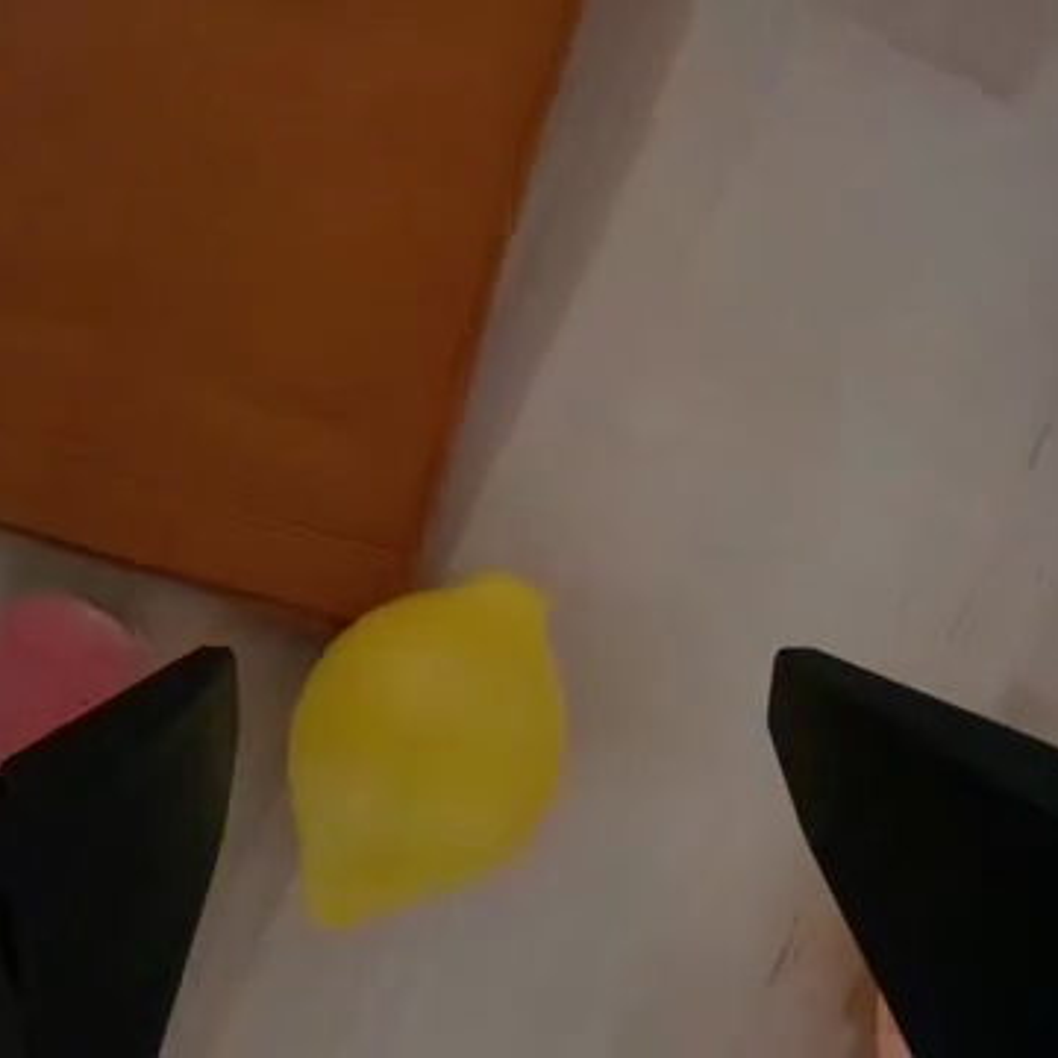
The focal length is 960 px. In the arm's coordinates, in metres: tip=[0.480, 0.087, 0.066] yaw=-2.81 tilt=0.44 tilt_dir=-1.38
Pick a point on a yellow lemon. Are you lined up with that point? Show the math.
Yellow lemon: at (427, 747)
Where the gripper would land: (480, 687)
Offset right in the picture ≈ -0.008 m
Offset up in the picture ≈ -0.008 m
Picture right, in the arm's axes = (cos(yaw), sin(yaw)) = (cos(-2.81), sin(-2.81)) = (-0.946, -0.326)
Picture up, in the arm's axes = (-sin(yaw), cos(yaw)) = (0.326, -0.946)
Move = offset right × picture right + offset up × picture up = -0.008 × (-0.946, -0.326) + (-0.008) × (0.326, -0.946) = (0.005, 0.010) m
Goal = tip + move = (0.480, 0.087) + (0.005, 0.010) = (0.485, 0.097) m
Distance to move = √(0.005² + 0.010²) = 0.011 m
Lined up (within 0.02 m)? 0.011 < 0.02, so yes
